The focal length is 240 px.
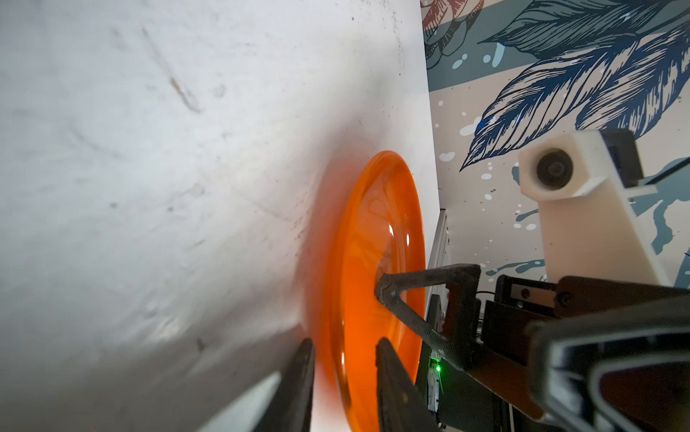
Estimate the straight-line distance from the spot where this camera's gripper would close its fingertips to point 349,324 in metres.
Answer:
0.027

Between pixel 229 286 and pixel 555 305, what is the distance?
0.157 m

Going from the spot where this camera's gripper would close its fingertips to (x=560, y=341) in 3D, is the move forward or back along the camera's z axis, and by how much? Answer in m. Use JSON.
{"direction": "back", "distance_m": 0.036}

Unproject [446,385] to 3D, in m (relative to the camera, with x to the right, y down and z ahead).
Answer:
(0.104, 0.166, 0.246)

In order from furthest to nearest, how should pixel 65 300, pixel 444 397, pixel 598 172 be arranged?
pixel 444 397 > pixel 598 172 > pixel 65 300

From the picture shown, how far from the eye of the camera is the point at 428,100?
356 mm

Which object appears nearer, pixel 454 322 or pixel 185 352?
pixel 185 352

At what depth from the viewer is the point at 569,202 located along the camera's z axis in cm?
13.7

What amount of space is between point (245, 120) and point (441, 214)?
0.478m

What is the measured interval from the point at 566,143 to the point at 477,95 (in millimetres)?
323

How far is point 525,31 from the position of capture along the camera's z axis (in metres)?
0.340

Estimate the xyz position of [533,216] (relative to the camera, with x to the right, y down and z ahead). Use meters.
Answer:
(0.343, 0.009, 0.437)

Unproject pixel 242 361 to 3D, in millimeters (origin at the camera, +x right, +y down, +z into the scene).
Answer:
(-30, 42, 72)

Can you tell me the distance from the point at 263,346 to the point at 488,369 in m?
0.145

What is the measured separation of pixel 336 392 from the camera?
0.387ft

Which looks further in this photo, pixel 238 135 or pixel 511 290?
pixel 511 290

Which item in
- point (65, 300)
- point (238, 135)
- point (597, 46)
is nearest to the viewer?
point (65, 300)

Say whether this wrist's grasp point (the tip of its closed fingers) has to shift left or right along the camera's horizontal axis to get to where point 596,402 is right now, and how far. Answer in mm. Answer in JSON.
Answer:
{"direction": "right", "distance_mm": 60}

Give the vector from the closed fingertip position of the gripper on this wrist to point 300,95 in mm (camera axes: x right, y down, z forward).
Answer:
(-18, -94, 2)

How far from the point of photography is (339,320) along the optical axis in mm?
94

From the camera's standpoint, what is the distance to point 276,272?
8.5 cm

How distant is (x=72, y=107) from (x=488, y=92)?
1.561 feet

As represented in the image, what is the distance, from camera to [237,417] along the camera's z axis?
0.231ft

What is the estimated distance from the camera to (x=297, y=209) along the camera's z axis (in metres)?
0.096

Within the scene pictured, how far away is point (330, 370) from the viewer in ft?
0.373

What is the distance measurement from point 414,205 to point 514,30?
0.339 metres

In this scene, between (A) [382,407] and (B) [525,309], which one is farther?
(B) [525,309]
